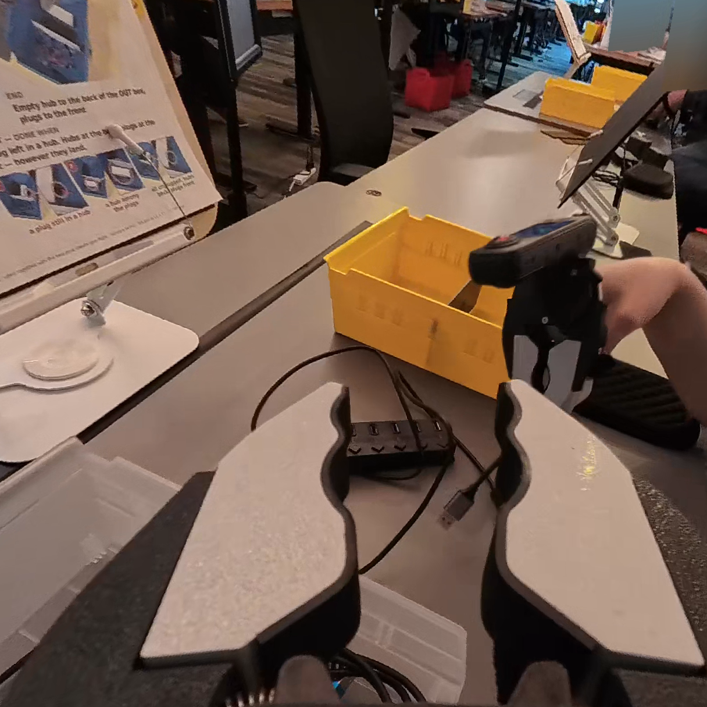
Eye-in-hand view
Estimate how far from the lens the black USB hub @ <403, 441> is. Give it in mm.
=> 449
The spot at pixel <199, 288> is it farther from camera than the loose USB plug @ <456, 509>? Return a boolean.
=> true
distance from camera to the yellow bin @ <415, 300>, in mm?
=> 522
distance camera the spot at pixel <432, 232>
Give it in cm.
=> 69
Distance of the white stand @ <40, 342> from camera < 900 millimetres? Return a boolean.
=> true
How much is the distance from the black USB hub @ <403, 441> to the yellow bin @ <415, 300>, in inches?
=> 6
